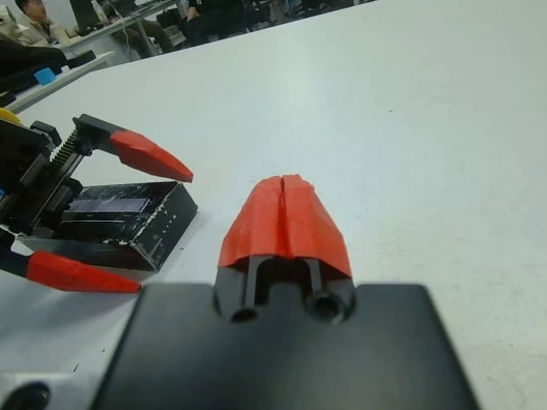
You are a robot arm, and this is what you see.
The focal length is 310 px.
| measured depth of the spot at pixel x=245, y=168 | 24.2 centimeters |
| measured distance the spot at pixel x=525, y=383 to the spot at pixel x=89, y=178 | 35.8 centimeters |
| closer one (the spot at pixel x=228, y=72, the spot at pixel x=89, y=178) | the spot at pixel x=89, y=178 |
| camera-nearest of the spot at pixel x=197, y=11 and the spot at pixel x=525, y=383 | the spot at pixel x=525, y=383 |
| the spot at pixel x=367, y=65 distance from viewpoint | 33.4 centimeters |
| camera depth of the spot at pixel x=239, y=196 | 21.5 centimeters |
